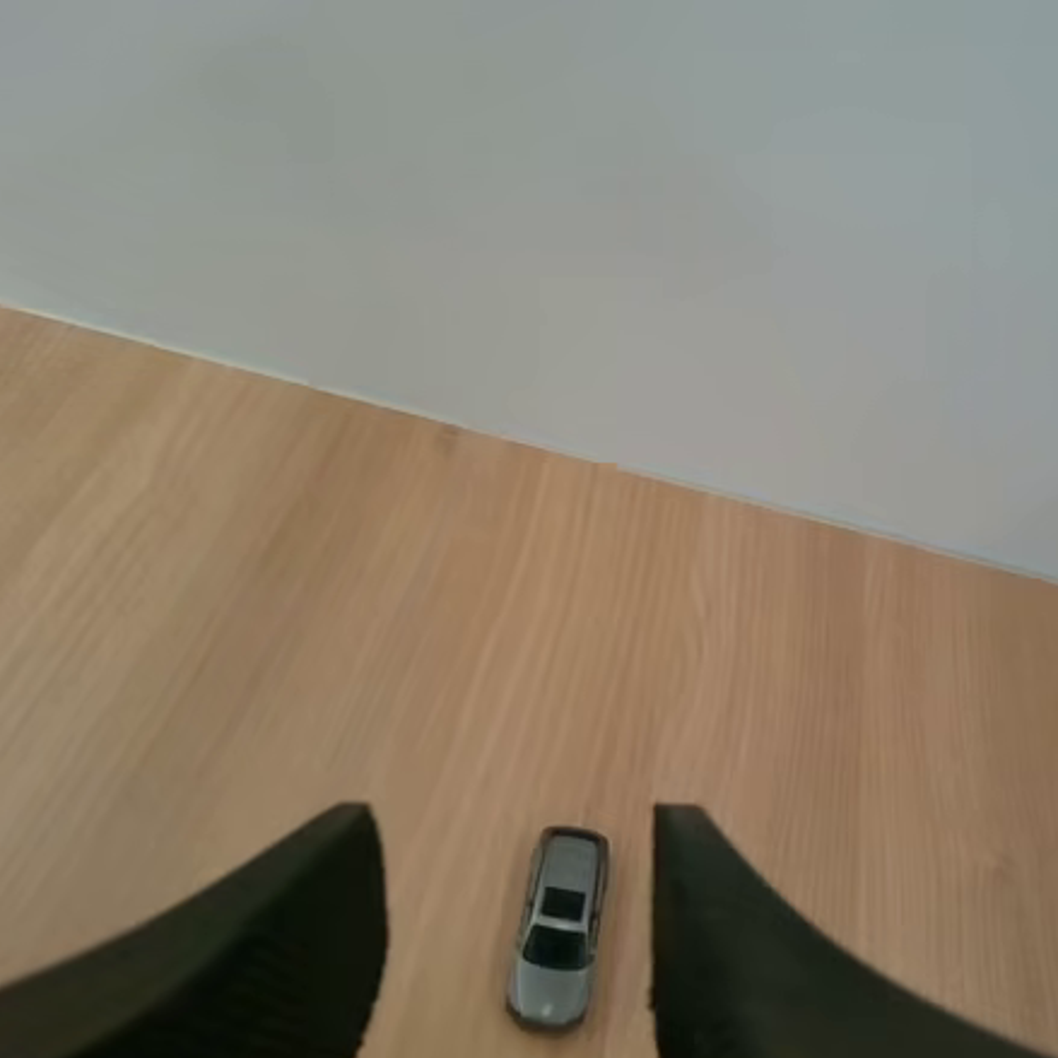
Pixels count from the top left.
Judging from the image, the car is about 6 cm long.
